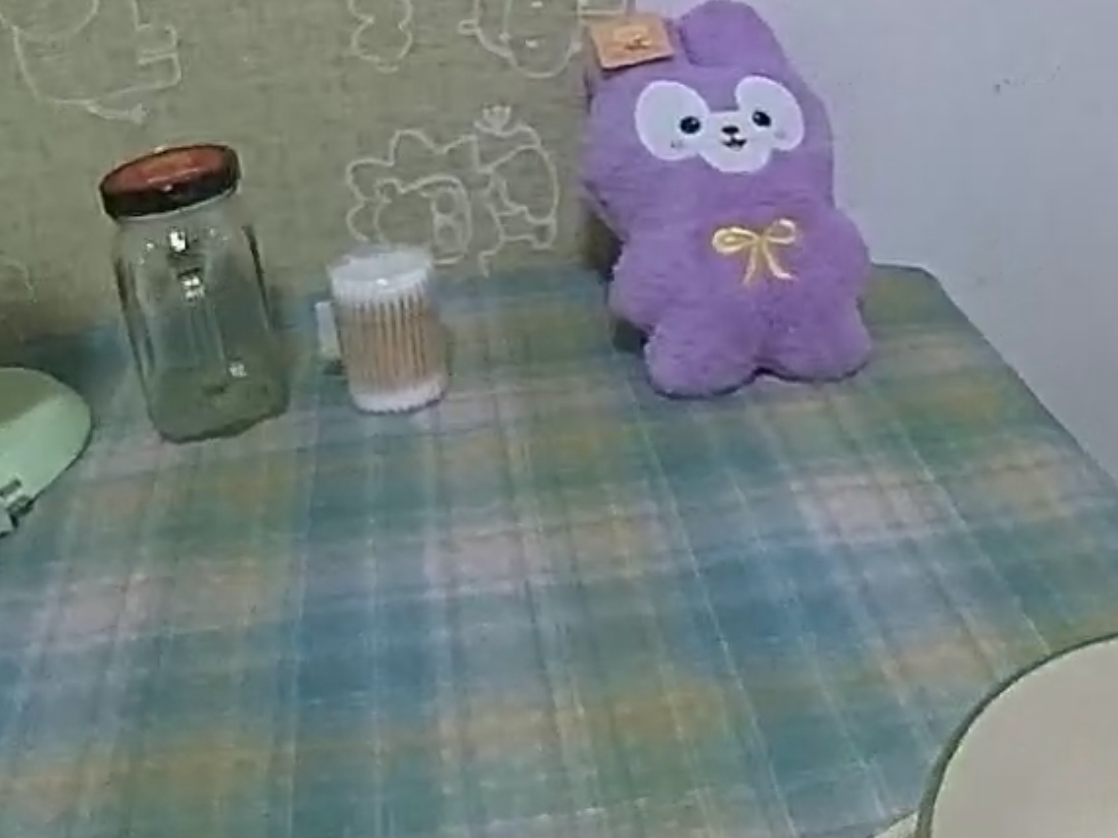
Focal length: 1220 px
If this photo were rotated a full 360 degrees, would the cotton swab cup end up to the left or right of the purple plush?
left
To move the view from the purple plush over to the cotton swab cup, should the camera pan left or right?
left
